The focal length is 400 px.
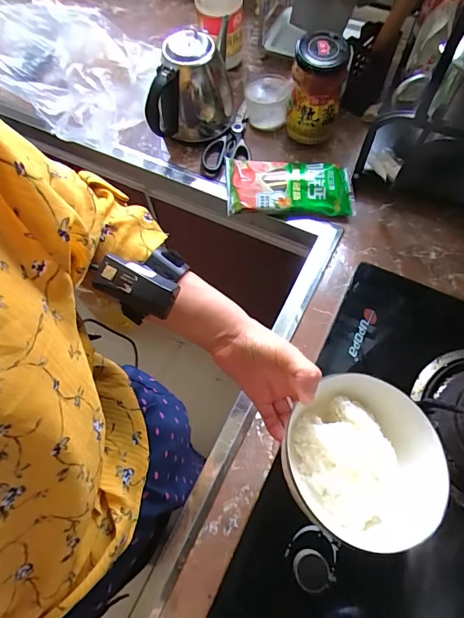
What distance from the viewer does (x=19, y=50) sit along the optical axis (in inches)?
28.05

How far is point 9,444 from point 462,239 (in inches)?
26.61

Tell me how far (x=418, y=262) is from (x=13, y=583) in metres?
0.63

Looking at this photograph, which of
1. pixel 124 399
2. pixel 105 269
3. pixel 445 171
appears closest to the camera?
pixel 105 269

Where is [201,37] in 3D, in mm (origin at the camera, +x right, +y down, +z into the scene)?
(-48, -436, 636)

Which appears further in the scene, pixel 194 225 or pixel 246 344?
pixel 194 225

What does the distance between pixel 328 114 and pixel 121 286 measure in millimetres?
521

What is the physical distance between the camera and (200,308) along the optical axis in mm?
371

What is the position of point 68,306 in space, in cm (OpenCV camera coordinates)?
(-11.2, -0.2, 27.2)

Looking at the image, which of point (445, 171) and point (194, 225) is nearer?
point (445, 171)

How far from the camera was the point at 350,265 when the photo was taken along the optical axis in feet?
2.06

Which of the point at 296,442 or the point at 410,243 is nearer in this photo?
the point at 296,442

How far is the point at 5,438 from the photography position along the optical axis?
0.714 ft

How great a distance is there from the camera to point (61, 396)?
0.827 ft

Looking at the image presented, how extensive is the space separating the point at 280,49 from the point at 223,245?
16.22 inches

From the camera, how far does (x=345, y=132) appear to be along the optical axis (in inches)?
29.62

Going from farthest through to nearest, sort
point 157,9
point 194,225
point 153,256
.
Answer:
point 157,9 → point 194,225 → point 153,256

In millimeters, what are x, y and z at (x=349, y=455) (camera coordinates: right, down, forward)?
(100, 125, 338)

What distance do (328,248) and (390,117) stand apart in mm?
209

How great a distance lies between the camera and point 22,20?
2.234ft

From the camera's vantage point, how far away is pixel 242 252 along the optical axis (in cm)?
81.6

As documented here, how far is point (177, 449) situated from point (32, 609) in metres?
0.23

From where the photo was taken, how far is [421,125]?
54.4 centimetres
